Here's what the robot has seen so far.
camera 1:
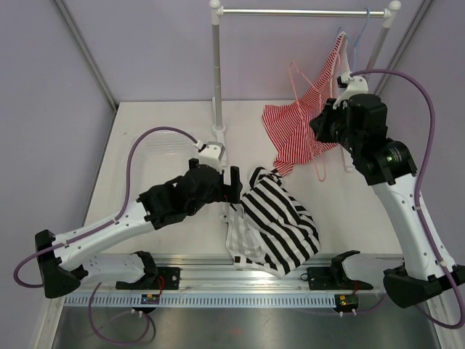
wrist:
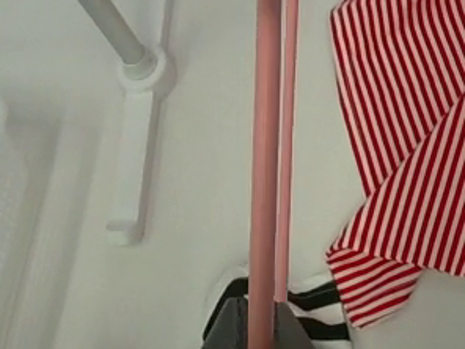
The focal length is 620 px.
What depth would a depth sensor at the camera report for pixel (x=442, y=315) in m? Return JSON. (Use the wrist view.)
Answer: {"estimate_m": 0.481}
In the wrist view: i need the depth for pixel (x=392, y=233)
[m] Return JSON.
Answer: {"estimate_m": 0.505}
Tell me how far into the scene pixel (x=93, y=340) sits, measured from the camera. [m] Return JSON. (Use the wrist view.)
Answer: {"estimate_m": 0.562}
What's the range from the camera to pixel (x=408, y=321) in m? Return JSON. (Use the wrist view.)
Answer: {"estimate_m": 0.487}
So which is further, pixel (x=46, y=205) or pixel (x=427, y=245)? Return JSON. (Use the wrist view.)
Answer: {"estimate": "pixel (x=46, y=205)"}
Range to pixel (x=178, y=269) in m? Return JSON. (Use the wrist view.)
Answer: {"estimate_m": 0.566}
